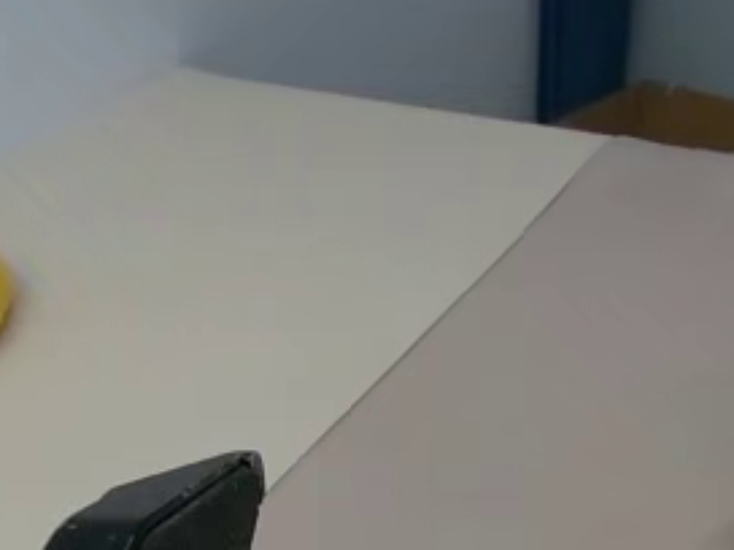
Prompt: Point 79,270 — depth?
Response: 0.64 metres

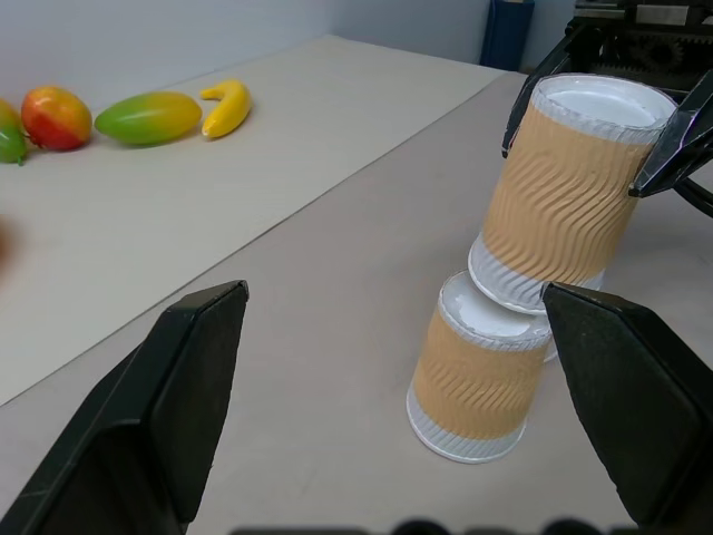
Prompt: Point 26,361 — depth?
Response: 0.28 metres

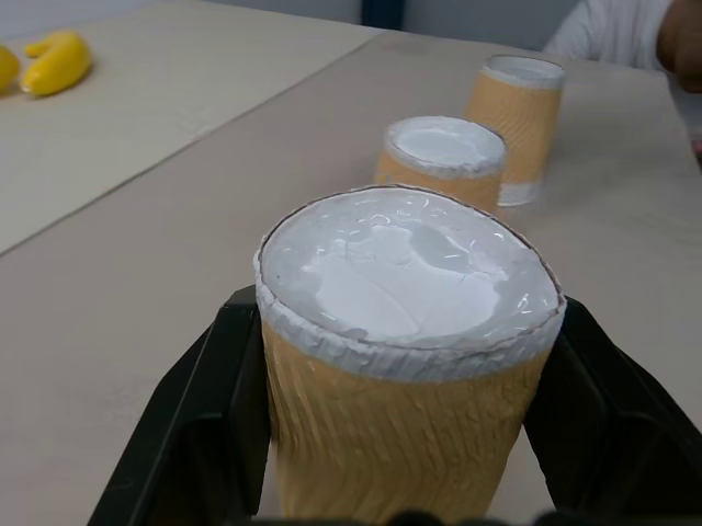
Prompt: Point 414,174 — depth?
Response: 0.18 metres

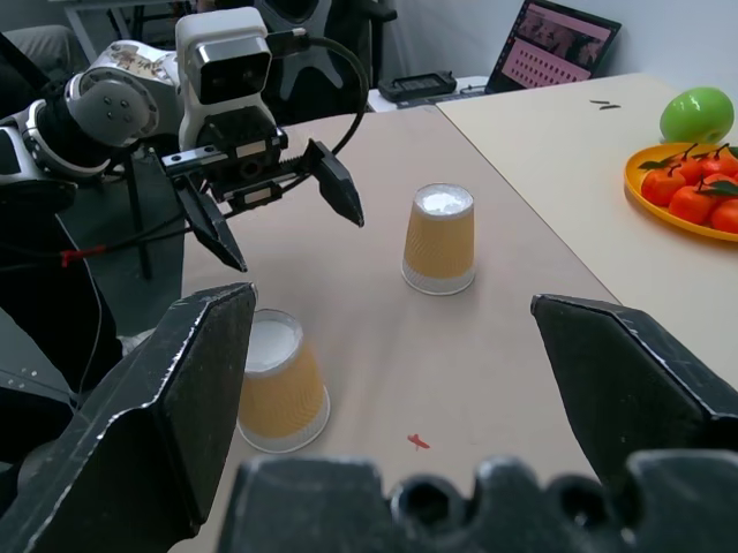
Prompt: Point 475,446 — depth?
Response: 0.31 metres

